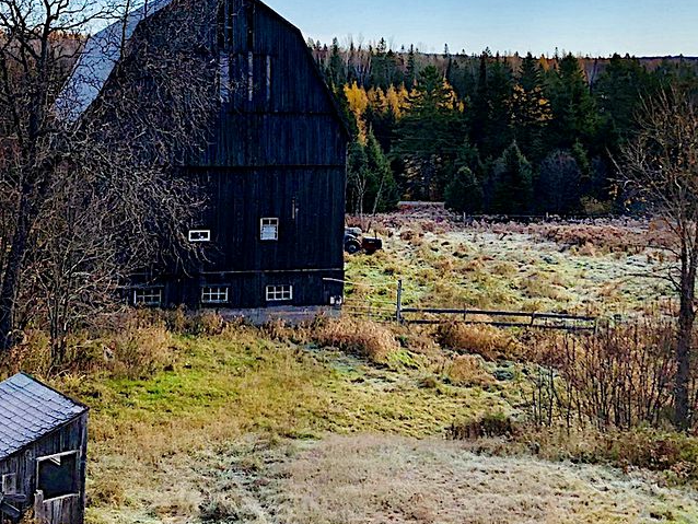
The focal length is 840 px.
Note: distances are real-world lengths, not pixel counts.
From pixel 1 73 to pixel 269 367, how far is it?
9846 millimetres

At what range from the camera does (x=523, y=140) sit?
65404mm

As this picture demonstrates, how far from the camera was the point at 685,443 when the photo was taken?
54.7 ft

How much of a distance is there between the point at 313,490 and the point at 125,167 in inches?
384

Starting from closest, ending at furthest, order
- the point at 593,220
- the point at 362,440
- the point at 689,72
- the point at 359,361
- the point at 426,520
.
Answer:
the point at 426,520, the point at 362,440, the point at 359,361, the point at 593,220, the point at 689,72

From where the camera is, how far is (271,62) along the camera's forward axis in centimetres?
2529

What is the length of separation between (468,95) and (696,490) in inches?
2555

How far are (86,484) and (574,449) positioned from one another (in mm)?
9013

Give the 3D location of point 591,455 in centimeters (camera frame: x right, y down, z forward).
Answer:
(454, 358, 1651)

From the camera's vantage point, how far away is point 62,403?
37.6ft

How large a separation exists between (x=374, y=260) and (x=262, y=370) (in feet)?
57.7

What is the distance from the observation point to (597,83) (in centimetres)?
7731

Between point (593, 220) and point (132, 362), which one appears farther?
point (593, 220)

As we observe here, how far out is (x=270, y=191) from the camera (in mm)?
25998

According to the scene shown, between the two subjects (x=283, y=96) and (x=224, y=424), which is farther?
(x=283, y=96)

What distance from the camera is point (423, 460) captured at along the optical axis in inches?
633

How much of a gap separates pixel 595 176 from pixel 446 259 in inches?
1045

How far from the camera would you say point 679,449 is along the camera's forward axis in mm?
16424

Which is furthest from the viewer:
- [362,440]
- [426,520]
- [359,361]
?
[359,361]

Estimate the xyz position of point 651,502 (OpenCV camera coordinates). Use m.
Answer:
(4.73, 3.72, 13.88)

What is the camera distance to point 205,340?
23.8 metres

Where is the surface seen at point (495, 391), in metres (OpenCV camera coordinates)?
(3.78, 3.29, 22.57)
